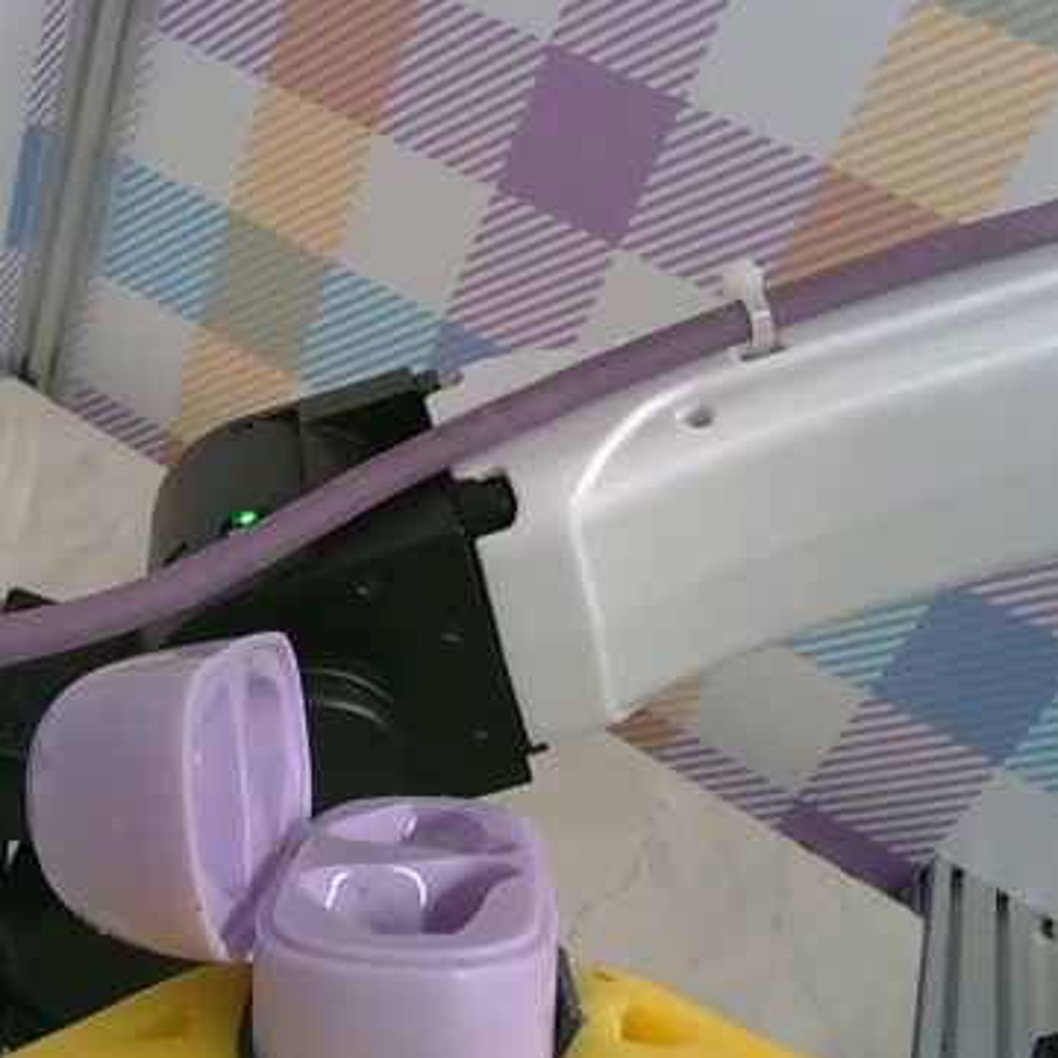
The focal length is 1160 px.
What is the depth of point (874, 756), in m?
0.73
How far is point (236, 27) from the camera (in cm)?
75.7
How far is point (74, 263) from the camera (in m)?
0.85
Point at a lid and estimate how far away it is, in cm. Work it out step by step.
Position in the image: (171, 759)
Edges: (153, 654), (190, 957)
Size in the image = √((190 − 153)² + (957 − 654)²) = 305 px
Actual size ≈ 2.2 cm
Depth = focal length × actual size ÷ size in the image = 1160 × 2.2 ÷ 305 = 8.4 cm
